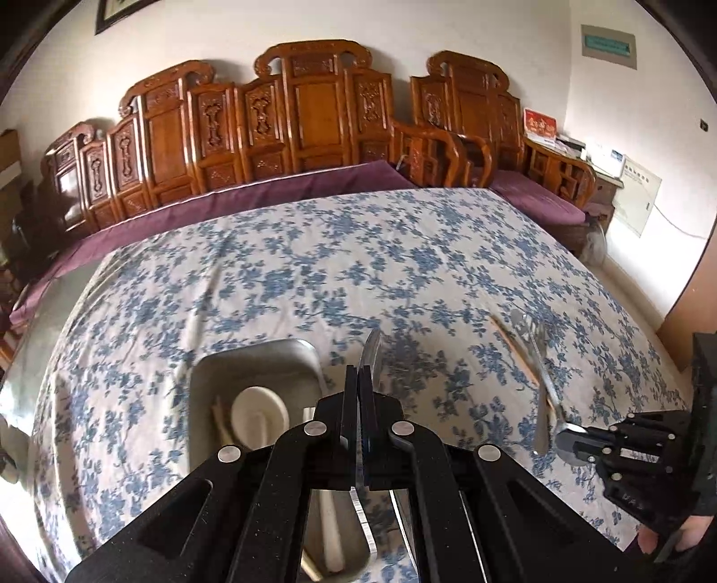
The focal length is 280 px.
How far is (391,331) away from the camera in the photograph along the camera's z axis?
0.32 metres

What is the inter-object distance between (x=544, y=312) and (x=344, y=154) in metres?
1.08

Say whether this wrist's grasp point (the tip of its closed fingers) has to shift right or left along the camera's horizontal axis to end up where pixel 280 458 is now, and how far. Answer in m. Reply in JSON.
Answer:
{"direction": "left", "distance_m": 0.021}

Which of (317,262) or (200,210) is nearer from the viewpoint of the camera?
(317,262)

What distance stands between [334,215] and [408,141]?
693 mm

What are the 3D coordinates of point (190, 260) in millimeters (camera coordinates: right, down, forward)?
(-311, -82, 439)

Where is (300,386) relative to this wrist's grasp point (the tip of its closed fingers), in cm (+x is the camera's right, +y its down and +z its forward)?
(-5.7, 4.7, 13.5)

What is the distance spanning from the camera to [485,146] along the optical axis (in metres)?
0.69

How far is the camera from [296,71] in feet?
2.80

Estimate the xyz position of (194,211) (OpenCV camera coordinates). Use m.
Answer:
(-0.631, -0.360, 0.881)

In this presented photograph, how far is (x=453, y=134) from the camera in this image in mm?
672

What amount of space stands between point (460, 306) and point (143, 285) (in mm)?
532

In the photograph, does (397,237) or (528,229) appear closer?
(397,237)

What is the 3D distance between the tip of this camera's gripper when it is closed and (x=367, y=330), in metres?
0.19

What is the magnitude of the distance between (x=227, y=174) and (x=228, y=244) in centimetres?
80.1

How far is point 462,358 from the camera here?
0.29 m

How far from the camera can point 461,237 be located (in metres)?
0.48

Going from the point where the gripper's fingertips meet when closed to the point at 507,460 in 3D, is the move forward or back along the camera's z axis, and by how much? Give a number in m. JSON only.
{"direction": "back", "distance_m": 0.071}

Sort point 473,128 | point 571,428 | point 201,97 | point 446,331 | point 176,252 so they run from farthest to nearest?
1. point 473,128
2. point 201,97
3. point 176,252
4. point 446,331
5. point 571,428

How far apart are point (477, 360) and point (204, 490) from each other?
0.969 ft

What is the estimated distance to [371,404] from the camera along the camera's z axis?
0.09 metres

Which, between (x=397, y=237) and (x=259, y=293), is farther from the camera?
(x=397, y=237)

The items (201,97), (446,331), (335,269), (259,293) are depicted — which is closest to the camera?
(446,331)

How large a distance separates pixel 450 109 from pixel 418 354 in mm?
1342

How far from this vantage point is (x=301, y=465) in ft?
0.21

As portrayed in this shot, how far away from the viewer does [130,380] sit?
0.26 m

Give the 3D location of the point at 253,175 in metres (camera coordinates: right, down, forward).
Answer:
(-0.464, -0.575, 1.061)
